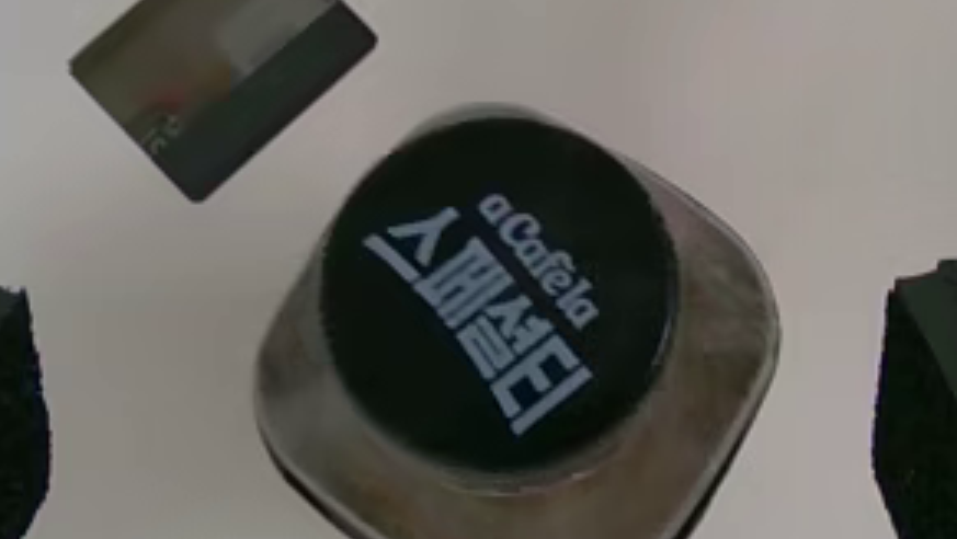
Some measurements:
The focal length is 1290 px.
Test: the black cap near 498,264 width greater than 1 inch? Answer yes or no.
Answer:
Yes
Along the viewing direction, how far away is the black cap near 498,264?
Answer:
About 13.6 centimeters.
